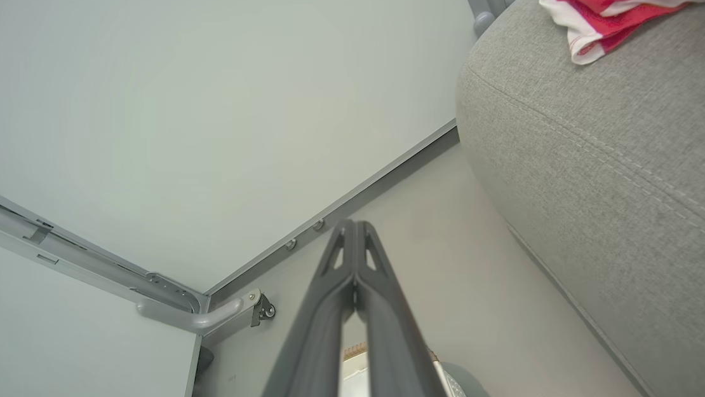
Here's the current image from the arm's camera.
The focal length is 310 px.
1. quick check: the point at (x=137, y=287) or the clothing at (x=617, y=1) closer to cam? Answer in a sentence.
The nearer one is the clothing at (x=617, y=1).
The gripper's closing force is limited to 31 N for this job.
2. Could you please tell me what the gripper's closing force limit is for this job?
31 N.
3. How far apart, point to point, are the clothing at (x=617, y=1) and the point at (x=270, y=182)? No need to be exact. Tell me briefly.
Straight line: 615 mm.
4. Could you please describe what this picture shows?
A gripper points down towards a plain floor, with pale panels on the left, an upholstered piece of furniture on the right with some fabric on top, and a partly hidden object behind the gripper.
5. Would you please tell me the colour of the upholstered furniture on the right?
Grey.
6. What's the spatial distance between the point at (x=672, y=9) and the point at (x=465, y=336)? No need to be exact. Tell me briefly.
Looks like 445 mm.
